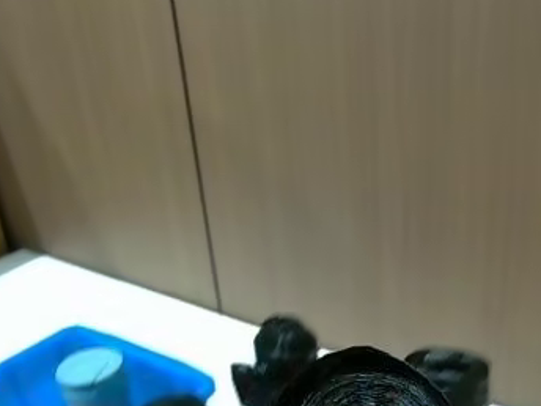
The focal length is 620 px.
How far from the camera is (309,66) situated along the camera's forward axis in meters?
0.523

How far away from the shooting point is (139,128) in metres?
0.685

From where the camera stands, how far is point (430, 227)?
0.497 meters

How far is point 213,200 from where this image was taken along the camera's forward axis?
652 mm

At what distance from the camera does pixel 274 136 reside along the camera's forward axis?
1.875 ft

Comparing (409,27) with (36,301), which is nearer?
(409,27)

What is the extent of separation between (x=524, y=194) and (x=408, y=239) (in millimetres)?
111

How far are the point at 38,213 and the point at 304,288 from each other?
0.437 metres

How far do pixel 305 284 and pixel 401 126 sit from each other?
0.198 m

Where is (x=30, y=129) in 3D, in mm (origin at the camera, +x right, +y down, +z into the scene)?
(-290, -87, 812)

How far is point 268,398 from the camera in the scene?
0.357m

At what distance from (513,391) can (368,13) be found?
330 mm

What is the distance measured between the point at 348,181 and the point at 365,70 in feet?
0.318

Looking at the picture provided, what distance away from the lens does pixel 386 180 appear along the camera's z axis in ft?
1.673

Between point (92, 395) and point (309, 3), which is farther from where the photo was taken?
point (309, 3)

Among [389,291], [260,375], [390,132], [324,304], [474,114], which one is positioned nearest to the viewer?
[260,375]

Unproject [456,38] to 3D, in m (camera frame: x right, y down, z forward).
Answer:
(0.131, -0.115, 0.434)

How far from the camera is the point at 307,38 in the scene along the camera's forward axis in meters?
0.515

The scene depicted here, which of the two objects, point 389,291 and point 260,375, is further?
point 389,291

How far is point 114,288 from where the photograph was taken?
791mm

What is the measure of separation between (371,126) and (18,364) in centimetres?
35.0

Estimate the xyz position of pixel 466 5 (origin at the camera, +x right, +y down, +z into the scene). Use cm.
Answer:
(13.4, -13.5, 42.3)

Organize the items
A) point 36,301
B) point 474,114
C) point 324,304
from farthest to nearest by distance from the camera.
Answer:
point 36,301 → point 324,304 → point 474,114
